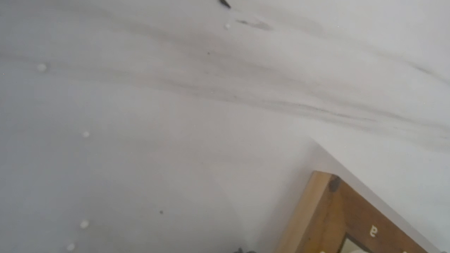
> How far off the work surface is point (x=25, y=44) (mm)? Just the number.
0
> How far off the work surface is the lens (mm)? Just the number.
94
